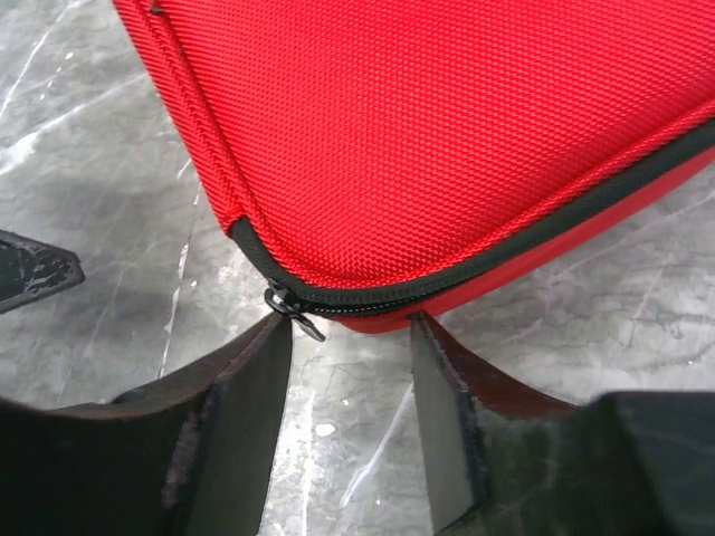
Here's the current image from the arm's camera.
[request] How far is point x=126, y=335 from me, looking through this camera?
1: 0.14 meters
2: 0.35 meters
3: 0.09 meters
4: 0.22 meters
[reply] 4
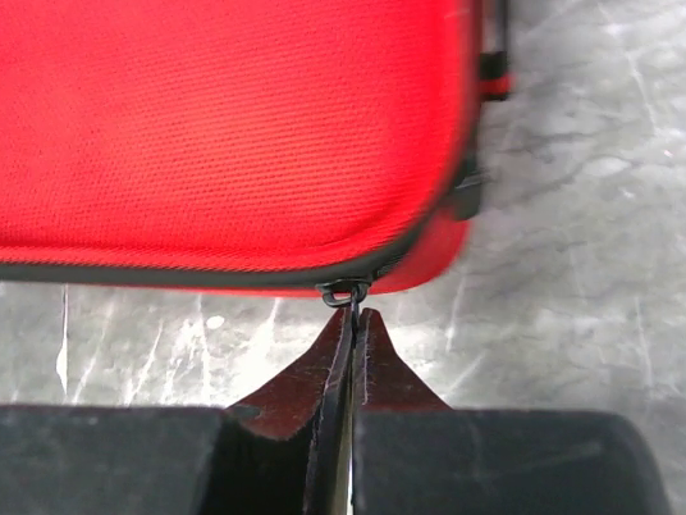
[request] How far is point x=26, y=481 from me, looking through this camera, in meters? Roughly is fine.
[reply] 0.03 meters
